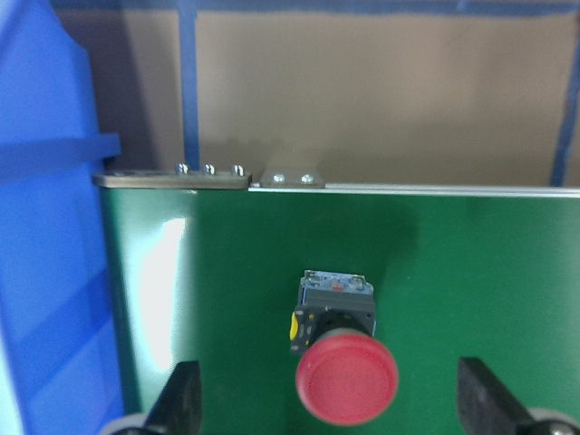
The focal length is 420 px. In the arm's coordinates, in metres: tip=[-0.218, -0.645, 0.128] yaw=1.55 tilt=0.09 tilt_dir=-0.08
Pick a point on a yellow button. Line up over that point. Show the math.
Yellow button: at (294, 321)
Going straight down, the gripper lands at: (323, 357)
Error right in the image ≈ -0.011 m
Error up in the image ≈ -0.001 m
Image right, in the arm's axes = (cos(yaw), sin(yaw)) = (cos(1.55), sin(1.55)) = (0.021, 1.000)
Image up, in the arm's axes = (-sin(yaw), cos(yaw)) = (-1.000, 0.021)
Move = error right · image right + error up · image up = -0.011 · (0.021, 1.000) + (-0.001) · (-1.000, 0.021) = (0.001, -0.011) m
New position = tip + move = (-0.218, -0.645) + (0.001, -0.011) = (-0.217, -0.656) m
Distance to move = √(0.001² + (-0.011)²) = 0.011 m
Lined up already (within 0.02 m)? 0.011 < 0.02, so yes
